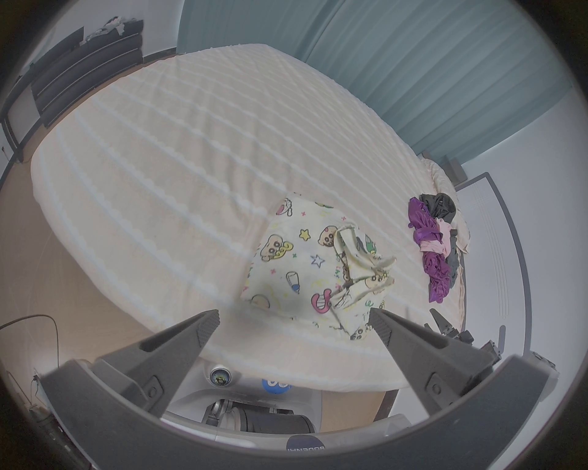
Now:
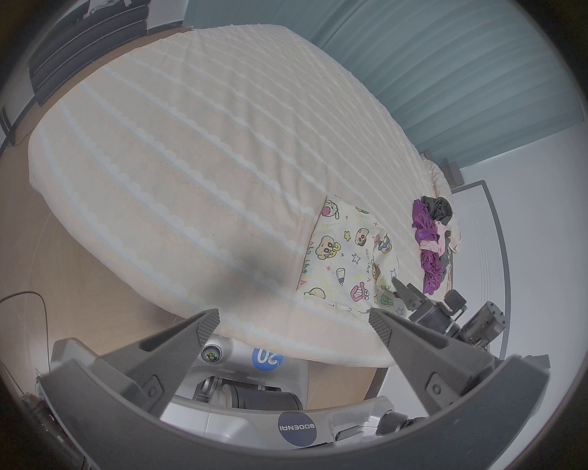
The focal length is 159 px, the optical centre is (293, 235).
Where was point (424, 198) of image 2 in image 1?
[422, 196]
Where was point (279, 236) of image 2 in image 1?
[222, 238]
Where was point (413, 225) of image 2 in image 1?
[410, 225]
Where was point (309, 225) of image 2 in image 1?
[259, 226]
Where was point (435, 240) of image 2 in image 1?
[438, 239]
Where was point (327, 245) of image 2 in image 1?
[273, 245]
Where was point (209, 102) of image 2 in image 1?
[172, 119]
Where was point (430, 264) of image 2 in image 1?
[435, 267]
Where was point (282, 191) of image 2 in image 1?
[231, 192]
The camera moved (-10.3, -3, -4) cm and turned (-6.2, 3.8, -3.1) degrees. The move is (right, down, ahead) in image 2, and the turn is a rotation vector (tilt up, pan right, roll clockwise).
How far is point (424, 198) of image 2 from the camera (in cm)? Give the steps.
Same point in image 1: (422, 196)
Lens distortion: too large to triangulate
Depth ≈ 69.9 cm
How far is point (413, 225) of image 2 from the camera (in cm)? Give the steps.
Same point in image 1: (410, 225)
Lens distortion: too large to triangulate
Depth ≈ 57.0 cm
